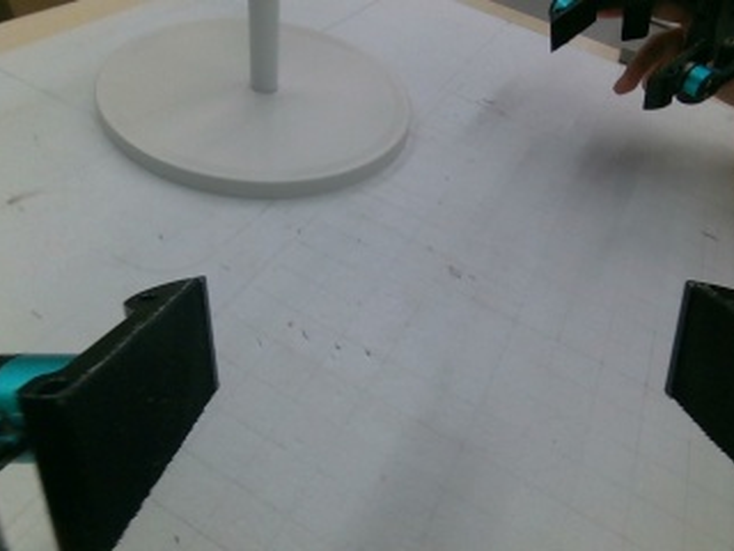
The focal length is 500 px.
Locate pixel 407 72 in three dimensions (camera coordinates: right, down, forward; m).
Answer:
(0.034, -0.172, 0.420)

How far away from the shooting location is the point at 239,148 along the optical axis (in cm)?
30.2

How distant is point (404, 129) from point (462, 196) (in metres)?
0.064

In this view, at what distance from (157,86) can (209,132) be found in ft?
0.198

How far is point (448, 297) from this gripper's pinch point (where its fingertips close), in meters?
0.152

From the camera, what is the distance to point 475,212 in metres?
0.313

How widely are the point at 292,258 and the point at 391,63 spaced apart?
0.245 metres

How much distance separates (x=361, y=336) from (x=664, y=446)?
0.149 meters

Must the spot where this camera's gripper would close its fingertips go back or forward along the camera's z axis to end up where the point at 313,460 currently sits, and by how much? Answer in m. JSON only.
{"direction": "forward", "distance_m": 0.084}

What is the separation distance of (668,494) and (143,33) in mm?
434

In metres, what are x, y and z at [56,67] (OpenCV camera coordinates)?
(-0.210, -0.141, 0.346)

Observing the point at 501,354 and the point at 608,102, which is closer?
the point at 501,354

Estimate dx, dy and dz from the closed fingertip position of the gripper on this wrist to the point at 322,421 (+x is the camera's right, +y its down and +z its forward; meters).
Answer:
(-0.034, 0.053, 0.095)

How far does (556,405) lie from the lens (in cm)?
22.8

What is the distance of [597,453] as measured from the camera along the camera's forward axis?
0.705 feet

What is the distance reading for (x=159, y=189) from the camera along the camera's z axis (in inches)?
11.18

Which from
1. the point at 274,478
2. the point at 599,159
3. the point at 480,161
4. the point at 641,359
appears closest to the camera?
the point at 274,478

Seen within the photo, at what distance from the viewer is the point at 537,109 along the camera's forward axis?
41.5 centimetres

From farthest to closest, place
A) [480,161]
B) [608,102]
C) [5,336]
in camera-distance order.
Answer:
1. [608,102]
2. [480,161]
3. [5,336]

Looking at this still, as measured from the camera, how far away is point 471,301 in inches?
10.36

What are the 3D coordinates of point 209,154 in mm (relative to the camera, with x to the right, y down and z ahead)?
(-91, -70, 294)

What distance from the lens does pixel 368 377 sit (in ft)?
0.735

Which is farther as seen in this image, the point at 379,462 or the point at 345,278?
the point at 345,278

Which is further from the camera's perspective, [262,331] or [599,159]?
[599,159]

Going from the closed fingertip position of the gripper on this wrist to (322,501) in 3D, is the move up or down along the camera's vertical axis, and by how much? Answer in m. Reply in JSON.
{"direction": "down", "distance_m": 0.077}

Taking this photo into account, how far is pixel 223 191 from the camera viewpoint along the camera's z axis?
11.30 inches

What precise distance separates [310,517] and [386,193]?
7.55 inches
